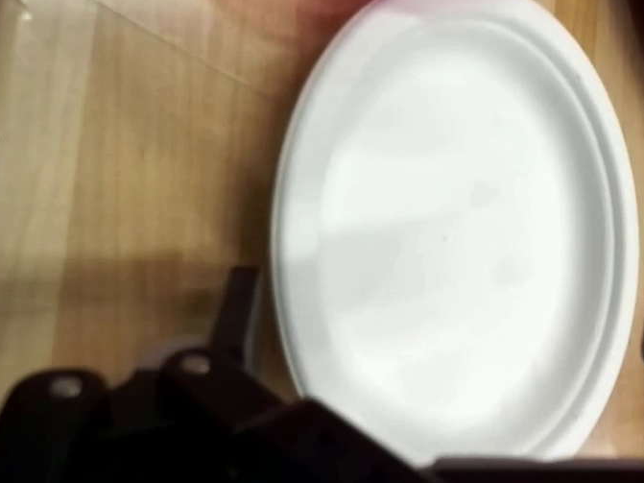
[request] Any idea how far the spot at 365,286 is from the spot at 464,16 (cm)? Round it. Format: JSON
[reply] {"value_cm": 8}
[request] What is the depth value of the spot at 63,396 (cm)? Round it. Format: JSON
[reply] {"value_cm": 10}
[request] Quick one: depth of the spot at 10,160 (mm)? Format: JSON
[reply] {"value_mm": 137}
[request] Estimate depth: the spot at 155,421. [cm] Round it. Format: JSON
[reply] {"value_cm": 11}
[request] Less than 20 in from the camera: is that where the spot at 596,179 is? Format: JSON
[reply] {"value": true}
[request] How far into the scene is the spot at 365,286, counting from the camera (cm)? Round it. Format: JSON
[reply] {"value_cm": 19}
